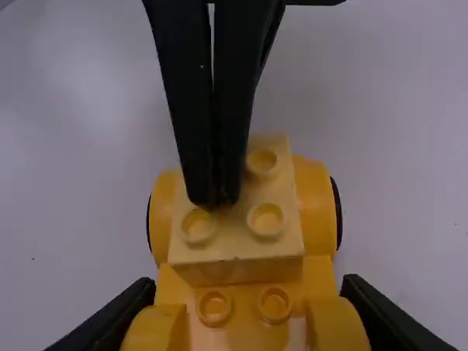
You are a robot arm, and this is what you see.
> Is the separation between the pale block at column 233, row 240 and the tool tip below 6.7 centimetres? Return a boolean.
true
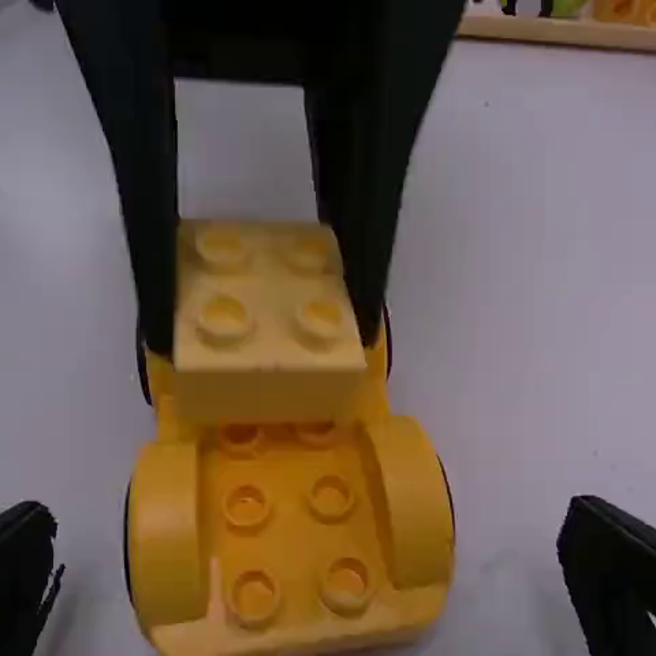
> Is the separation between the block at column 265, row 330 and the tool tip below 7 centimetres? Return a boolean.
true
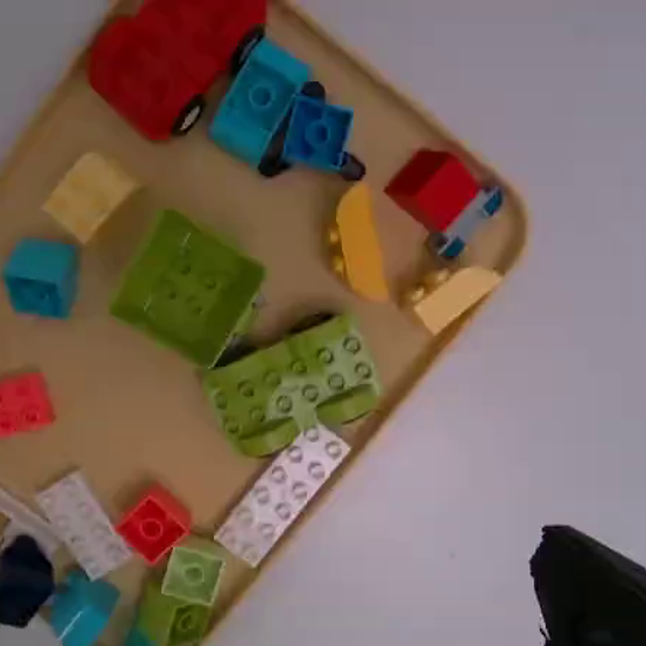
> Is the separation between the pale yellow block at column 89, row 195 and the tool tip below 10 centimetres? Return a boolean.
false
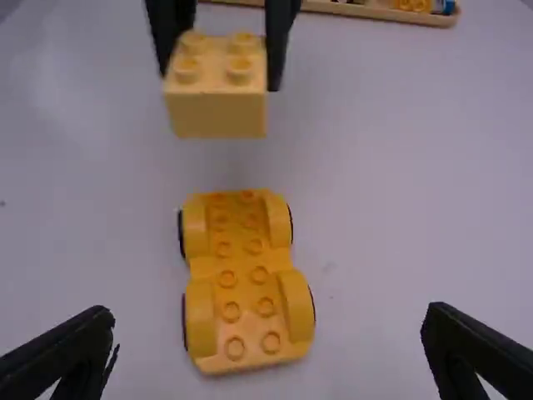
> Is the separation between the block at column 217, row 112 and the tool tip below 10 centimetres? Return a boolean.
true
